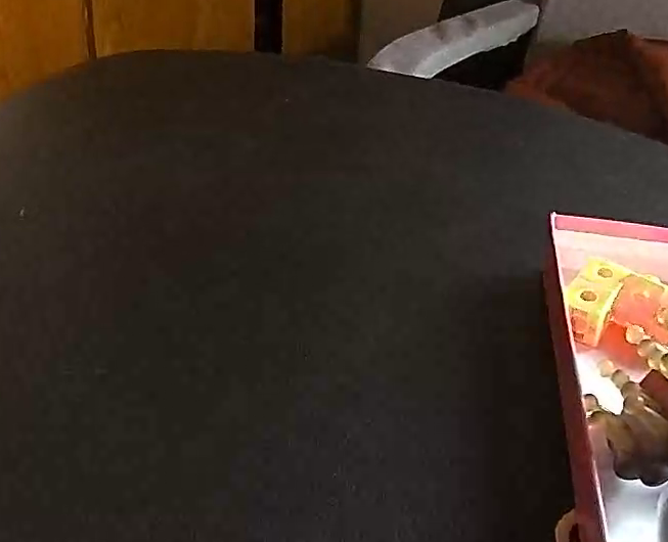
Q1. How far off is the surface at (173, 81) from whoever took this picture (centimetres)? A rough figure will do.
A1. roughly 59 centimetres

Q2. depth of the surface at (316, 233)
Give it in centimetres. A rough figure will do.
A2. roughly 34 centimetres

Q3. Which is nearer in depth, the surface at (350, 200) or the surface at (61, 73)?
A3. the surface at (350, 200)

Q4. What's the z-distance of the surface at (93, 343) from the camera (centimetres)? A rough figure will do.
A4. roughly 28 centimetres

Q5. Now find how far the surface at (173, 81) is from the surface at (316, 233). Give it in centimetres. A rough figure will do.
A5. roughly 33 centimetres

